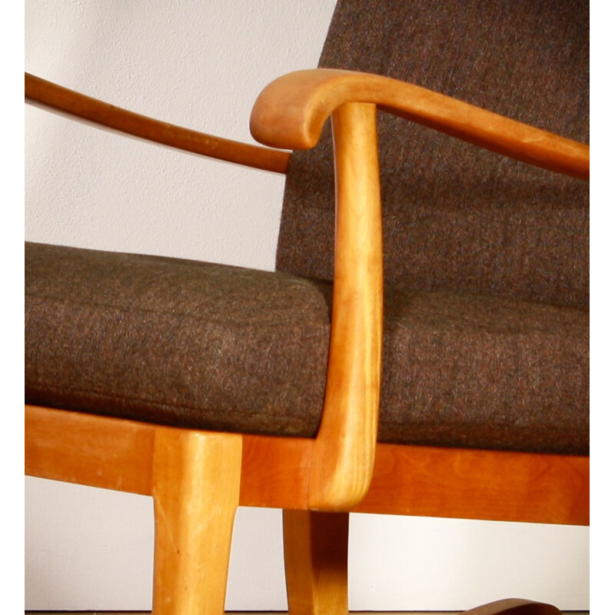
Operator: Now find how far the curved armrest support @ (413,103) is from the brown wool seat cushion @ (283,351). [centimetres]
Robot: Approximately 22.3 centimetres.
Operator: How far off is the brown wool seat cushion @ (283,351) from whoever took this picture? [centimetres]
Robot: Approximately 108.6 centimetres.
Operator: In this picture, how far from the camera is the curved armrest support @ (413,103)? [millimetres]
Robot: Approximately 1116 millimetres.
